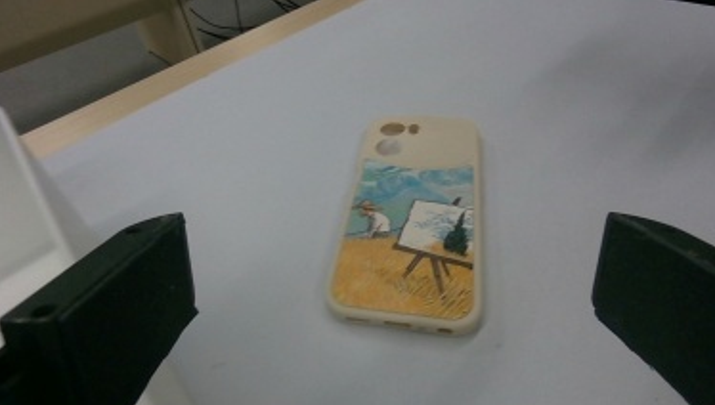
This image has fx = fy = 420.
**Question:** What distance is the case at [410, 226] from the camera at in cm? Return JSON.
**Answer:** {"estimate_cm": 23.0}

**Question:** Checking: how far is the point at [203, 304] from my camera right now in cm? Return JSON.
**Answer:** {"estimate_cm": 21.6}

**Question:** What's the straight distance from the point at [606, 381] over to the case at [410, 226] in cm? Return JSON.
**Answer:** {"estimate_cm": 11.3}

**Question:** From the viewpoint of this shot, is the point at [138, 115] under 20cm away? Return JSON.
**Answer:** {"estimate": false}

